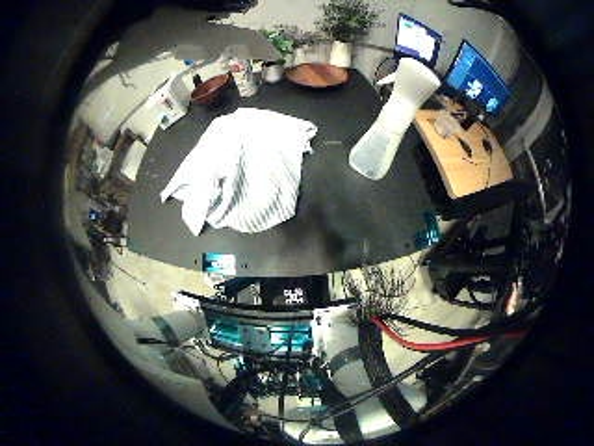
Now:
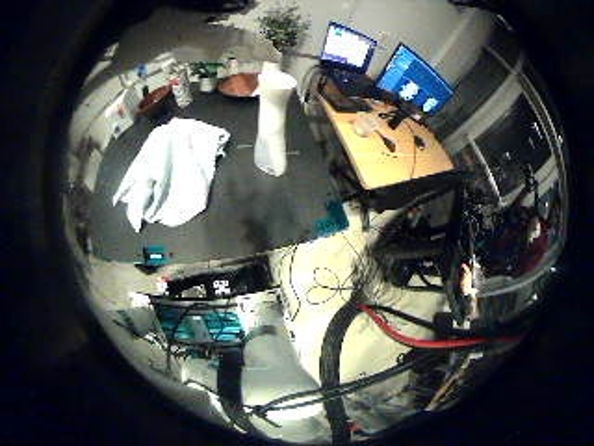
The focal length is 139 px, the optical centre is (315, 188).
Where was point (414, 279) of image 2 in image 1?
[463, 294]
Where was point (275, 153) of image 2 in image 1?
[387, 152]
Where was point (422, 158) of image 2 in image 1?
[491, 165]
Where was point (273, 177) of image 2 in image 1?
[369, 180]
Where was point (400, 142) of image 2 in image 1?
[473, 145]
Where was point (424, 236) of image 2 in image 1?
[478, 249]
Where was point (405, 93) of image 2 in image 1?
[471, 91]
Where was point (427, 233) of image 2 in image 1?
[482, 245]
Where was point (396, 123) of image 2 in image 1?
[468, 124]
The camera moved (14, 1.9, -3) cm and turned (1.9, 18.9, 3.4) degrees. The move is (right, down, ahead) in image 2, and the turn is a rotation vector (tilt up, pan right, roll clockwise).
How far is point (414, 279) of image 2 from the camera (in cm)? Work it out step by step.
In image 1: (463, 294)
Lens distortion: too large to triangulate
Estimated depth ≈ 121.0 cm
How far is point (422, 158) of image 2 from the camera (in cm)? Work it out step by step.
In image 1: (491, 165)
Lens distortion: too large to triangulate
Estimated depth ≈ 75.9 cm
